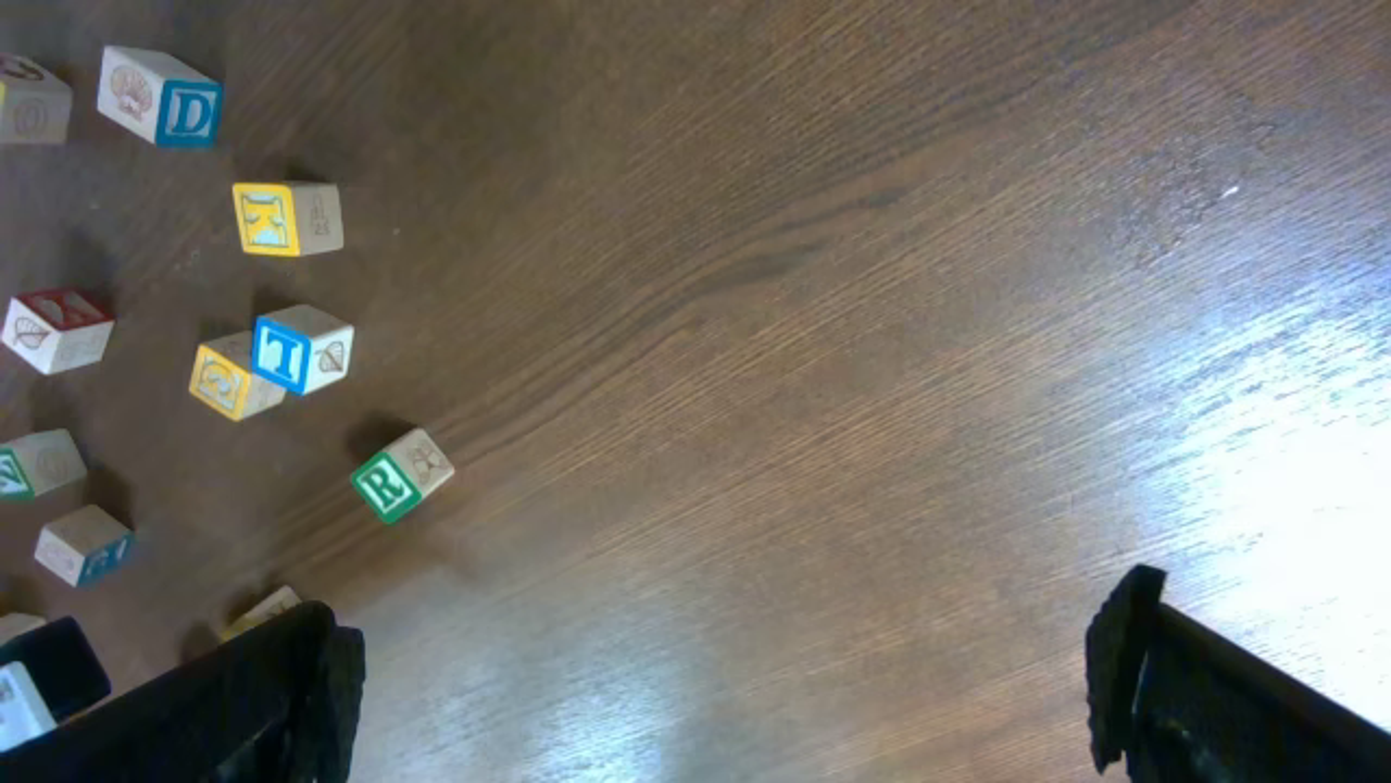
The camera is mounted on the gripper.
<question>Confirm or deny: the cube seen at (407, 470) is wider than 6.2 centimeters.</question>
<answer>nope</answer>
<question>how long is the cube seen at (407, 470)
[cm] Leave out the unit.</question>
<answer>4.3</answer>
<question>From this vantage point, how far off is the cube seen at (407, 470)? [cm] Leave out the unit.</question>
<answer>33.9</answer>
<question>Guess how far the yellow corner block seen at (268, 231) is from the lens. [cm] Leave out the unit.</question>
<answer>31.0</answer>
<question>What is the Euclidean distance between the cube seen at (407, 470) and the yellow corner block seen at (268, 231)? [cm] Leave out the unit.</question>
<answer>12.4</answer>
